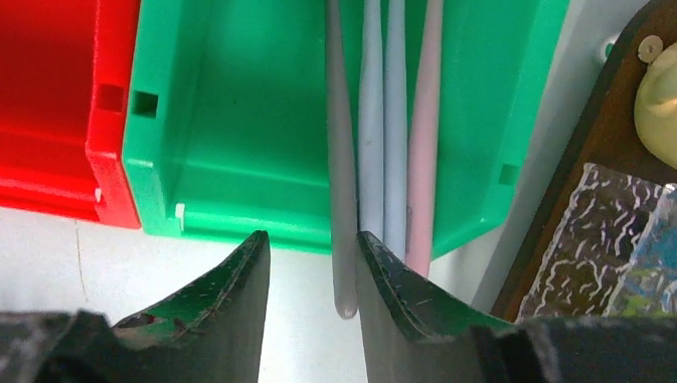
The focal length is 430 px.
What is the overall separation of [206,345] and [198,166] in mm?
132

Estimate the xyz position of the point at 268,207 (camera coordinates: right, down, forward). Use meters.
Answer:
(-0.029, 0.006, 0.172)

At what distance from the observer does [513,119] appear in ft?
0.451

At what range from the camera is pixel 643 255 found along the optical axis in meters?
0.157

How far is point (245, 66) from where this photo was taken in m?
0.187

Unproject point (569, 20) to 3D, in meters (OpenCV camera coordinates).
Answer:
(0.112, -0.083, 0.215)

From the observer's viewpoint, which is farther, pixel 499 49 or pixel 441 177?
pixel 441 177

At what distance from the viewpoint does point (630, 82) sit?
7.78 inches

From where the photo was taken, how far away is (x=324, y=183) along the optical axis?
0.200m

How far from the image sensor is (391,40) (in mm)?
162

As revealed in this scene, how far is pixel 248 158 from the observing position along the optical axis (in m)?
0.195

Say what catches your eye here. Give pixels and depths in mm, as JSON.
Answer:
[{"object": "tray", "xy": [607, 121], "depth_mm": 201}, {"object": "grey toothbrush", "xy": [339, 197], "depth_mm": 156}]

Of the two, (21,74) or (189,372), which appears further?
(21,74)

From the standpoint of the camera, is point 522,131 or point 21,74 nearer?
point 522,131

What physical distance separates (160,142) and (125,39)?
1.11 inches

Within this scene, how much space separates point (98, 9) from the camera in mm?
107

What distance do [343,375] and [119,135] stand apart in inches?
7.36

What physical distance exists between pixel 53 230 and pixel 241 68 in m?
0.118
